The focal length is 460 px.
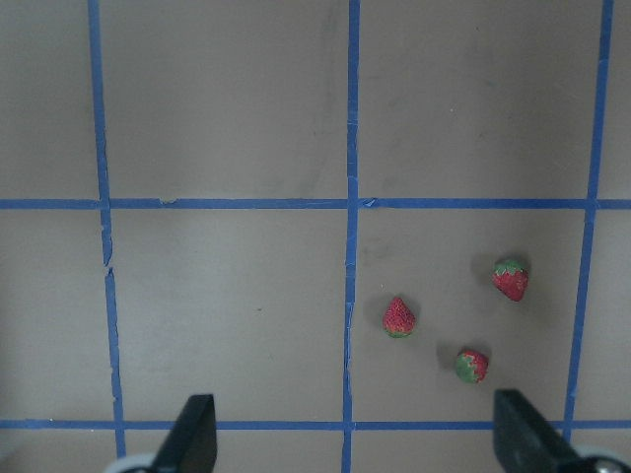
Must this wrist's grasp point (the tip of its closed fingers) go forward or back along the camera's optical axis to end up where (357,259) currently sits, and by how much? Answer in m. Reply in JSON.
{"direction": "forward", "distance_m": 0.299}

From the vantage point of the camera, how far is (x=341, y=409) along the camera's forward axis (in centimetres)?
48.6

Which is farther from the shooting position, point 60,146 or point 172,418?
point 172,418

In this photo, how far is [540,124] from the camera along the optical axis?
1.438 ft

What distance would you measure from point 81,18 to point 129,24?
0.045 m

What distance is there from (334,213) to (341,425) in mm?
228

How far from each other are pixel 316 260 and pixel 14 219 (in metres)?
0.302

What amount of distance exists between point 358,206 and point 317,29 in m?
0.169

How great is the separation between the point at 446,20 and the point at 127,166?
33.0 centimetres

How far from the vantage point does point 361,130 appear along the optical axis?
43.9cm

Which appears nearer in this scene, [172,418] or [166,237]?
[166,237]

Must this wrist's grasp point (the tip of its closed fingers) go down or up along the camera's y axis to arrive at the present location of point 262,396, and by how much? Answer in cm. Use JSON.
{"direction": "down", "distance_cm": 11.0}

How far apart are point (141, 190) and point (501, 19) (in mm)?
377

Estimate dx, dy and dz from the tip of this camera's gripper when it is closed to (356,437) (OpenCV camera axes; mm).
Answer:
(30, 156, 331)

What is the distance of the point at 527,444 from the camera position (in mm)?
122

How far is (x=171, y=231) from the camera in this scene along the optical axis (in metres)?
0.453

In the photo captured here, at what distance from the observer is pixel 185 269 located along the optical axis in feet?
1.509

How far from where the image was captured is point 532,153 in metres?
0.443

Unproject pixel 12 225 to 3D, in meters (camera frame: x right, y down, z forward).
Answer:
(-0.301, -0.013, 0.451)

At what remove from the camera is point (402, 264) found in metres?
0.461

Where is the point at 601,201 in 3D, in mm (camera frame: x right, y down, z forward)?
(282, -36, 451)

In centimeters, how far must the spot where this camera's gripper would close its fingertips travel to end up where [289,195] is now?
30.7

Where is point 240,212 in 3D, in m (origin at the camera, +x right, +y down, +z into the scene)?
(-0.075, -0.025, 0.451)

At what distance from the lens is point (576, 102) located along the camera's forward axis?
43.5 centimetres

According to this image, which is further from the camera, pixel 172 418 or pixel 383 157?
pixel 172 418
